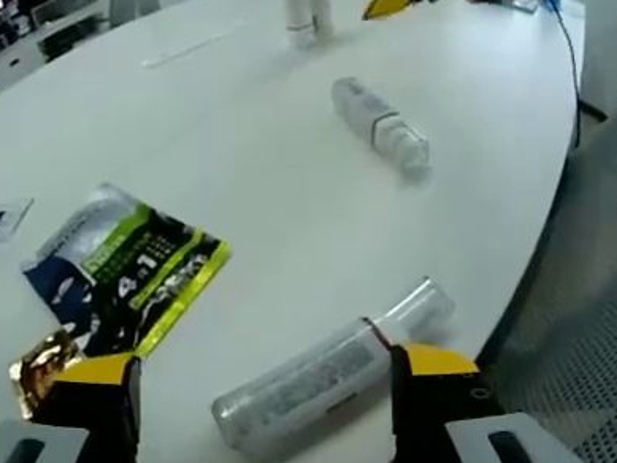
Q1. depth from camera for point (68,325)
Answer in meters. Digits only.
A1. 0.178

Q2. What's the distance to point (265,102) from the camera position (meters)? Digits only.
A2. 0.336

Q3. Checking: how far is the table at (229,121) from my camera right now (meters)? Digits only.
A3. 0.317

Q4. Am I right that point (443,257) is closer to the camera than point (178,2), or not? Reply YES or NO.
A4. YES

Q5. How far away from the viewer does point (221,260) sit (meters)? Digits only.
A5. 0.210

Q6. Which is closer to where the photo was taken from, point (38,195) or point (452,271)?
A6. point (452,271)

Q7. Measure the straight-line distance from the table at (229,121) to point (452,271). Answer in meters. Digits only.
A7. 0.249

